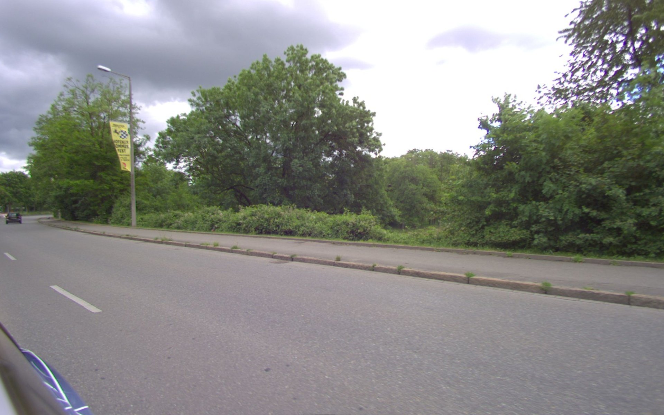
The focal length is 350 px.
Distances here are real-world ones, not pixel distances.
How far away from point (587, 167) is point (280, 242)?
9191 millimetres

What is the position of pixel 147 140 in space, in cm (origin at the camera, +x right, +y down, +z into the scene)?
(-2058, -739, 3962)

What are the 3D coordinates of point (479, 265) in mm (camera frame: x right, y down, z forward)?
(3112, 1183, 7055)

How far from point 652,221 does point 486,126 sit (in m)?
4.41

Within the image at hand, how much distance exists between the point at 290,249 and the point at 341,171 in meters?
17.8

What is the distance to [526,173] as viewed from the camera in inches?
353

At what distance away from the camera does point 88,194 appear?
39.7 metres

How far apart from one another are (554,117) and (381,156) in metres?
17.8

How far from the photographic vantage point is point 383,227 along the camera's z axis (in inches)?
524

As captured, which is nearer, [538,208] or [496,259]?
[496,259]

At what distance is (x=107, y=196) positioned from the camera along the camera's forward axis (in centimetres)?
3577

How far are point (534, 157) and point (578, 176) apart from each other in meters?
1.15

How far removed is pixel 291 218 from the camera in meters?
15.8

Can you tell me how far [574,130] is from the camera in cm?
856

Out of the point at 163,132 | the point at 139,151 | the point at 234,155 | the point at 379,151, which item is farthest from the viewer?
the point at 139,151

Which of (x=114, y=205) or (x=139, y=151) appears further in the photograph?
(x=139, y=151)

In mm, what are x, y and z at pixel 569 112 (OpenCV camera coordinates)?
(5952, -2232, 8453)

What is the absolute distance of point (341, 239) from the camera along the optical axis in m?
11.7

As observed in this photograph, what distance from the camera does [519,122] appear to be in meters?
9.35

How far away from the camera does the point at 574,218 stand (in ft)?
26.8

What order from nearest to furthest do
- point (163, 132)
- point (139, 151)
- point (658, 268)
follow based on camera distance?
point (658, 268), point (163, 132), point (139, 151)

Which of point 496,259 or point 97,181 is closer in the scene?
point 496,259

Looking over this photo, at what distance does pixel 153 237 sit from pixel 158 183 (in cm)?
4441
